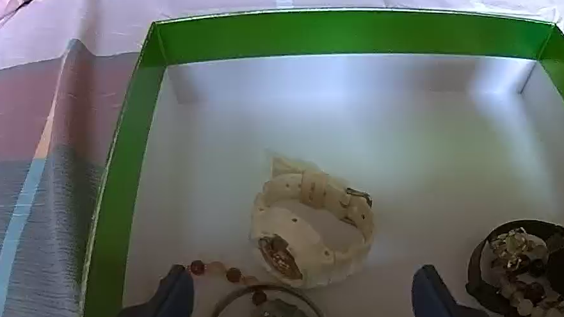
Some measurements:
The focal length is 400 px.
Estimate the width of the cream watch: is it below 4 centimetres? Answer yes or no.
no

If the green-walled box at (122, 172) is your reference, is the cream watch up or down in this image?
down

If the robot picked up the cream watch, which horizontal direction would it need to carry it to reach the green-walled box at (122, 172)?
left

